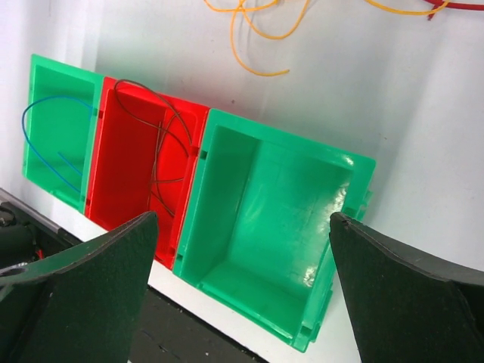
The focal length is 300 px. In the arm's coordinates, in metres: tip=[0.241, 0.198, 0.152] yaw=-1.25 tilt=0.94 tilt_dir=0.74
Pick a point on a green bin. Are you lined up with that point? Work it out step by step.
Green bin: at (269, 185)
Going straight down, the gripper lands at: (316, 195)
Error right in the picture: about -0.045 m
Error up in the picture: about 0.008 m
Picture right, in the arm's axes = (cos(yaw), sin(yaw)) = (cos(-1.25), sin(-1.25)) = (0.315, -0.949)
Picture up, in the arm's axes = (-sin(yaw), cos(yaw)) = (0.949, 0.315)
Move = error right * picture right + error up * picture up = -0.045 * (0.315, -0.949) + 0.008 * (0.949, 0.315) = (-0.007, 0.045) m
Goal = tip + move = (0.241, 0.198) + (-0.007, 0.045) = (0.234, 0.243) m
Length of the move = sqrt((-0.007)^2 + 0.045^2) = 0.046 m
Lined up (within 0.02 m)? 0.046 >= 0.02, so no
